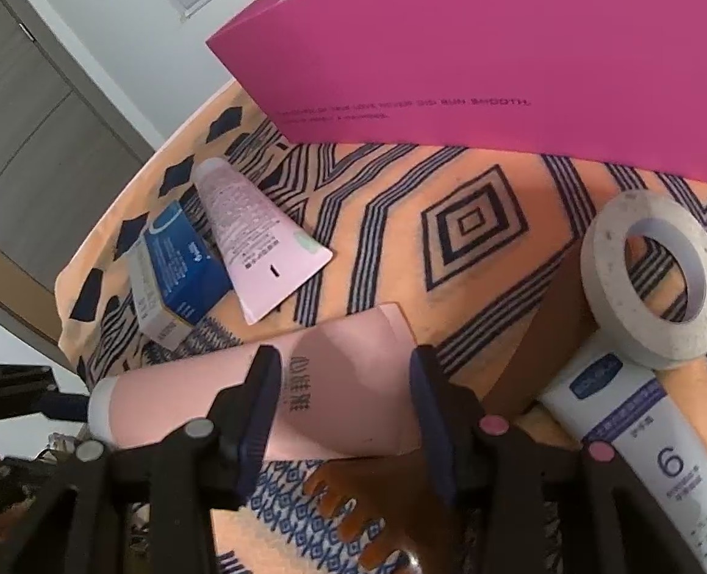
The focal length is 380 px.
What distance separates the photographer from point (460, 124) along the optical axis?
6.68 inches

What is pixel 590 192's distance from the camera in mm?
133

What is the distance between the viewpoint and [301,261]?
179 millimetres

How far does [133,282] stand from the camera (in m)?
0.221

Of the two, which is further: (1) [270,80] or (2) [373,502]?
(1) [270,80]

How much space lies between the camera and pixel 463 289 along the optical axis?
0.461ft

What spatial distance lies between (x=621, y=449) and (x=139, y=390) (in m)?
0.188

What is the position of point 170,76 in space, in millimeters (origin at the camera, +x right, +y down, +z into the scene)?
(-503, -572, 825)

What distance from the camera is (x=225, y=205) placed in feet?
0.707

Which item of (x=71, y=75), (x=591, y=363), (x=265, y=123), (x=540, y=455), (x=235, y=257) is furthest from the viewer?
(x=71, y=75)

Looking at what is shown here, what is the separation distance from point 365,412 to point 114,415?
4.88 inches

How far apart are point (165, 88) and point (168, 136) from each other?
0.355m

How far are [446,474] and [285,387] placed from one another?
7.4 cm

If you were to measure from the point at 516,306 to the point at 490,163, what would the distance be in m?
0.080

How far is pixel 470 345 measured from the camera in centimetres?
12.7

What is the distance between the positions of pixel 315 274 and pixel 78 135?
4.596 feet

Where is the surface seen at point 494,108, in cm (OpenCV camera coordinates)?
(6.4, -7.9, 14.8)

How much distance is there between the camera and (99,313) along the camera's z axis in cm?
27.7

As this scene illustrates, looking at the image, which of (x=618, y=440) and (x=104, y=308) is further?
(x=104, y=308)

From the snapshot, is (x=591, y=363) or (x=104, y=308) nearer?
(x=591, y=363)

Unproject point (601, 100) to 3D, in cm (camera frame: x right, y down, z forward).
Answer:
(9.9, -7.1, 11.0)

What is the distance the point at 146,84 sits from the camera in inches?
36.86

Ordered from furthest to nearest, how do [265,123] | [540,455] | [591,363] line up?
1. [265,123]
2. [591,363]
3. [540,455]
